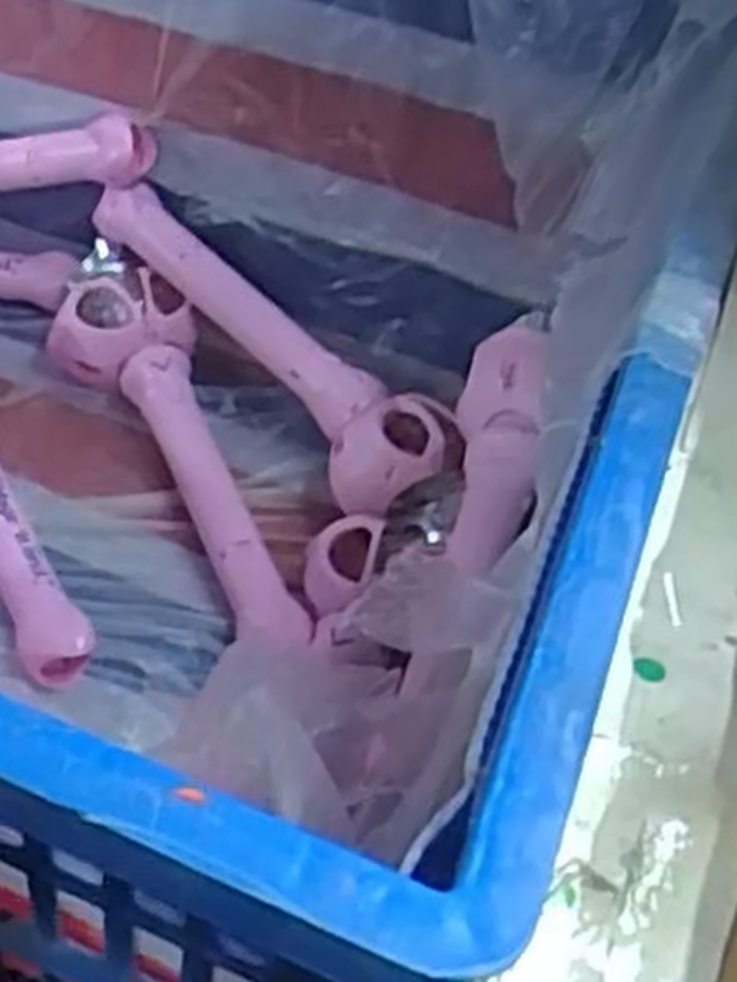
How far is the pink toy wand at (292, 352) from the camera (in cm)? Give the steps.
Edges: (109, 185), (390, 504)
Real size ≈ 29.2 cm
Size in pixels = sqrt((390 - 109)^2 + (504 - 185)^2) = 425 px
Focal length ≈ 1300 px
Depth = focal length * real size / size in pixels = 1300 * 29.2 / 425 = 89.3 cm
